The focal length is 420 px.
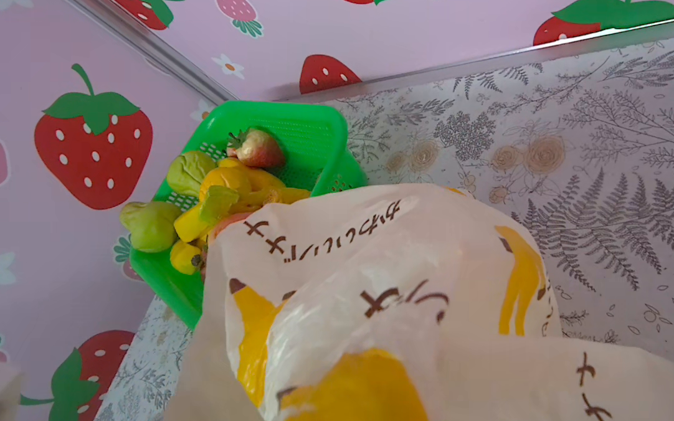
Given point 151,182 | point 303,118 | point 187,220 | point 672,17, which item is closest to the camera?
point 672,17

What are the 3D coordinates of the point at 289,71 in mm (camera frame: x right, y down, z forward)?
(-79, -229, 731)

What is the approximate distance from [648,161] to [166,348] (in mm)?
669

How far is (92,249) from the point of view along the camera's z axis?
2.581 feet

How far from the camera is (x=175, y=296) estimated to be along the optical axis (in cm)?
53.7

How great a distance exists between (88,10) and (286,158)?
0.419m

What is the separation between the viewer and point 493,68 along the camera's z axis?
0.468m

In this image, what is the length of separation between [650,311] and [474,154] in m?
0.217

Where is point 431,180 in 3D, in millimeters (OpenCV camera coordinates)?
(109, -32, 463)

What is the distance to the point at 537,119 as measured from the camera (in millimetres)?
397

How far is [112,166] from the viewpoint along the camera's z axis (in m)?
0.796

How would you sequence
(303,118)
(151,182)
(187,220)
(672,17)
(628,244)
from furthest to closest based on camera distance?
(151,182), (187,220), (303,118), (672,17), (628,244)

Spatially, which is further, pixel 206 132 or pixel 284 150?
pixel 206 132

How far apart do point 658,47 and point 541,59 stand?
0.115 m

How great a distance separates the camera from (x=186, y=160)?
0.669m

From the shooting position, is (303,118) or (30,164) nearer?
(303,118)

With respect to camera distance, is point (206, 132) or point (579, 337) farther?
point (206, 132)

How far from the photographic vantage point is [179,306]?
0.519m

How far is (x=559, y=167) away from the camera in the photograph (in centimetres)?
36.1

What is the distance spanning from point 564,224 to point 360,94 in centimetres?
40.0

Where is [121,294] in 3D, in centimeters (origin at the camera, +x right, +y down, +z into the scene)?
(-36.8, 13.1, 81.9)

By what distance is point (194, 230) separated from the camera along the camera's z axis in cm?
58.7

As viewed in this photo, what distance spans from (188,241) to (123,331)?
12.29 inches
